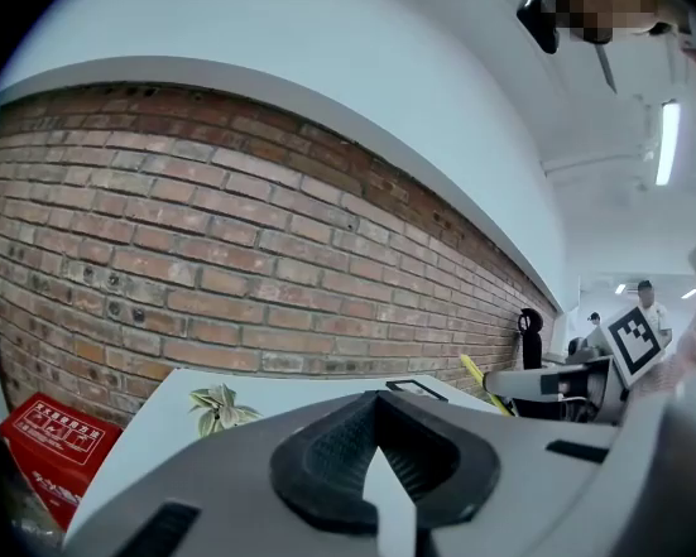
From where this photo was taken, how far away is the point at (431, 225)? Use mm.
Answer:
673mm
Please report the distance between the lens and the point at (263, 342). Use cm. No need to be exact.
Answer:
43cm
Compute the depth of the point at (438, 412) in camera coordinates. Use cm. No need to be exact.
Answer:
7cm
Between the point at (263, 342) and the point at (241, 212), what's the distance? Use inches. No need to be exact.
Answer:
12in
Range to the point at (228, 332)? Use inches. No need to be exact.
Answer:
16in
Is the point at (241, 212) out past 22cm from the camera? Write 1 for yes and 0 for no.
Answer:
1
